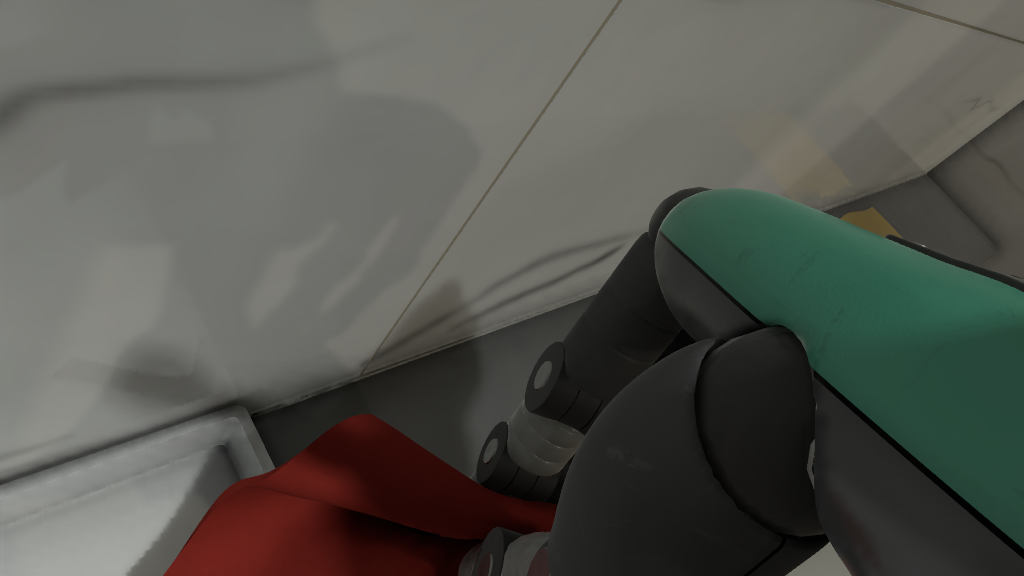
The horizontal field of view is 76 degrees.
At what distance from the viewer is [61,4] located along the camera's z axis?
0.402ft

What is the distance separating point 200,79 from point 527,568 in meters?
0.13

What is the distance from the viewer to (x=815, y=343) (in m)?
0.09

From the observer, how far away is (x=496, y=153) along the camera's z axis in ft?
0.86

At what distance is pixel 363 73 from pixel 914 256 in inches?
5.68

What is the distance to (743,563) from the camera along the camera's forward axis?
0.10m

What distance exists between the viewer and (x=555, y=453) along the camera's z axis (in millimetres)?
183

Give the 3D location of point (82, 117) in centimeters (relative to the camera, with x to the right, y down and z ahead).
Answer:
(-9.5, -3.8, 14.5)

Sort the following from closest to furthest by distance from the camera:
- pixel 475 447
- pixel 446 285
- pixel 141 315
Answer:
pixel 141 315
pixel 446 285
pixel 475 447

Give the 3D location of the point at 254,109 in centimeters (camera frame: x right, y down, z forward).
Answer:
(-6.8, -4.7, 17.1)

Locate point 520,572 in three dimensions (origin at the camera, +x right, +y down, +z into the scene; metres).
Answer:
(0.002, 0.062, 0.143)

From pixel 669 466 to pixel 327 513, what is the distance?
139 millimetres

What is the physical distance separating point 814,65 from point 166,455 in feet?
1.36

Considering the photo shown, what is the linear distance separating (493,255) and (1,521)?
247 millimetres

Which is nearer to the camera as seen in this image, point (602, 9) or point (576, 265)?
point (602, 9)

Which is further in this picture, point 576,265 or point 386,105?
point 576,265

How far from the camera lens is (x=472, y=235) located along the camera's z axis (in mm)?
318

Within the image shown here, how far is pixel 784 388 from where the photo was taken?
3.49 inches

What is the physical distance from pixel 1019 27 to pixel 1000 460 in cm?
77.3

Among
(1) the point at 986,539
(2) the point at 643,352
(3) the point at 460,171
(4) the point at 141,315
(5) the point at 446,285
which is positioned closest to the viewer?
(1) the point at 986,539

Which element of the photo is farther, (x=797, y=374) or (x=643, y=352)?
(x=643, y=352)

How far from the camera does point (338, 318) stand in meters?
0.31

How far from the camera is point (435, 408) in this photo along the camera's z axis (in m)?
0.42
